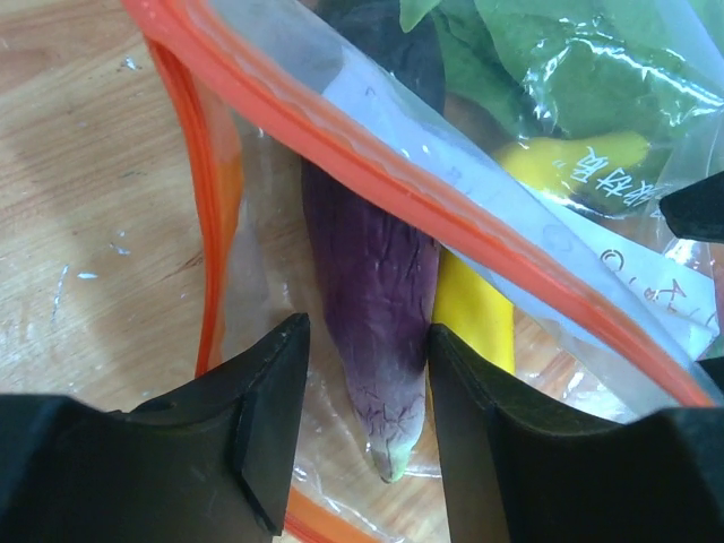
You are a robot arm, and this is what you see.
<question>How far is point <674, 206> away from the dark purple eggplant located at <362, 239>? In millimeters, please.</question>
<answer>77 mm</answer>
<question>I want the one farther from the camera, point <382, 404> or point <674, 206>.</question>
<answer>Point <382, 404></answer>
<question>What's the camera depth reading for point <700, 233>? In millimeters, please.</question>
<answer>98 mm</answer>
<question>Work out how far the dark purple eggplant located at <362, 239> is from the camera's viewpoint. In millimeters, please.</question>
<answer>120 mm</answer>
<question>depth of point <33, 279>
In millimeters, please.</question>
<answer>113 mm</answer>
<question>From where this photo was taken, how far away is point <679, 524>? In millimeters, please.</question>
<answer>33 mm</answer>
<question>I'd like the distance from the camera to point <216, 231>. In millimeters, please.</question>
<answer>134 mm</answer>
<question>Is the separation between point <2, 311> and the camera under 170 mm? Answer yes or no.</question>
<answer>Yes</answer>
